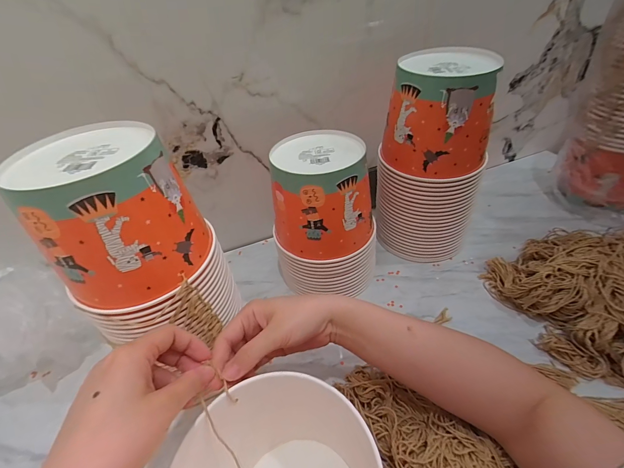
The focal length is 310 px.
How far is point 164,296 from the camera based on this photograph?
31.1 centimetres

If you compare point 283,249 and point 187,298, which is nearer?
point 187,298

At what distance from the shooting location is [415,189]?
0.47m

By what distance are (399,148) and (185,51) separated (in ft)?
1.06

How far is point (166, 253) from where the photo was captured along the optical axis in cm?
30.0

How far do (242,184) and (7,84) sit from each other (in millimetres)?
314

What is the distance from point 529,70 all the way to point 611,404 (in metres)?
0.61

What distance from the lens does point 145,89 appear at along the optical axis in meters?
0.42

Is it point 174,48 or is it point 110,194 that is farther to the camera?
point 174,48

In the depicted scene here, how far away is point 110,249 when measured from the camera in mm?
269

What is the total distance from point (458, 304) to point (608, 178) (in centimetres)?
35.6

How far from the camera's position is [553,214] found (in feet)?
1.98

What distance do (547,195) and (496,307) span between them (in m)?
0.34

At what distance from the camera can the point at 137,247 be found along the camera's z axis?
281mm

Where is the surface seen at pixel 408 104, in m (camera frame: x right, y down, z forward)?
(0.127, -0.171, 0.407)

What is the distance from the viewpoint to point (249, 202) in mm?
565

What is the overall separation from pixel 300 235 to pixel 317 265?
2.26 inches

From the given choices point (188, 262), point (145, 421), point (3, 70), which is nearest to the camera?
point (145, 421)

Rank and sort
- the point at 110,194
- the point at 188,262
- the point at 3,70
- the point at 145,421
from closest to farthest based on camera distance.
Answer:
the point at 145,421 → the point at 110,194 → the point at 188,262 → the point at 3,70

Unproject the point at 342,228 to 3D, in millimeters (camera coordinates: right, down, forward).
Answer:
(41, -8, 418)

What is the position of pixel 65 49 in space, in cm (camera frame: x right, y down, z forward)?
(-29.8, -22.3, 37.4)

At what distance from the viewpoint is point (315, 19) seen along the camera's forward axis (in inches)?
17.34

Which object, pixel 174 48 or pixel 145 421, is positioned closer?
pixel 145 421
